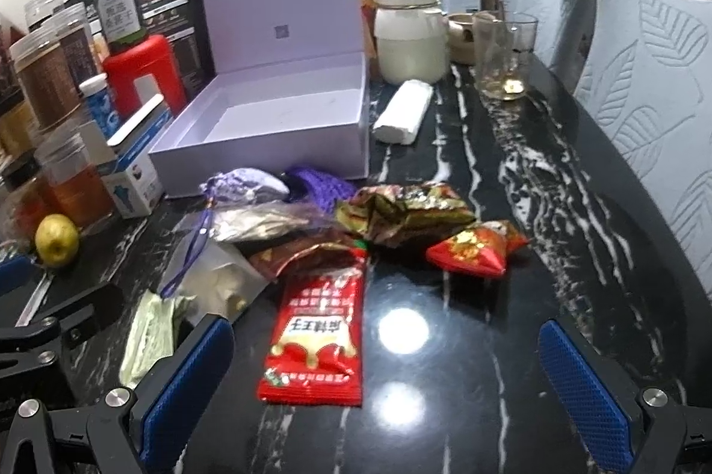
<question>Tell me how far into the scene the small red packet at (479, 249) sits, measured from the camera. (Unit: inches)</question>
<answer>Its depth is about 8.6 in.</answer>
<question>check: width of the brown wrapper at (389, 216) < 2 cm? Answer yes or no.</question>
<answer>No.</answer>
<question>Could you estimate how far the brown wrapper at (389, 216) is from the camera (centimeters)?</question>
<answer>Roughly 24.9 cm.</answer>
